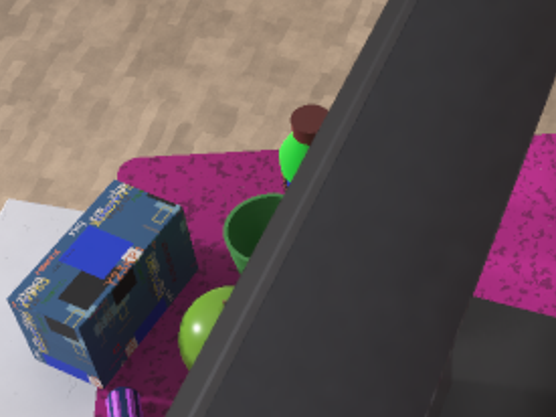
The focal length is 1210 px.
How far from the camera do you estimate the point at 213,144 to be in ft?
7.283

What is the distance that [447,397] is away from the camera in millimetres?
876

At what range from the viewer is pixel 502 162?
2.637ft

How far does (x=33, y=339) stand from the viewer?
92.3 centimetres

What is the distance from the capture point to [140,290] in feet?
3.026

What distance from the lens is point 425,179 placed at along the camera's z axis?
599mm

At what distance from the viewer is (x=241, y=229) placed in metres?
0.939
